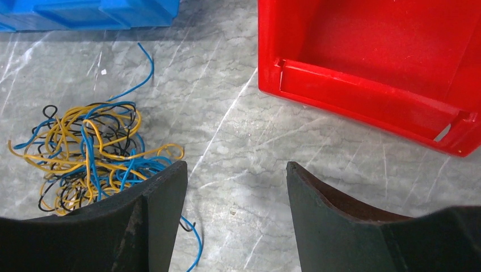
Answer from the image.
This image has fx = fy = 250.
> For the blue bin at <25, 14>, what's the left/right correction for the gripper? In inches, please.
left 7.1
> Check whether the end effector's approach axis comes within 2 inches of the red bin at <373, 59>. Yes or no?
no
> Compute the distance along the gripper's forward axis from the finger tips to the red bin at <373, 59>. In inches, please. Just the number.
2.6
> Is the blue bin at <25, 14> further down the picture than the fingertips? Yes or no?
no
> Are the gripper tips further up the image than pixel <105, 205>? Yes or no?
yes
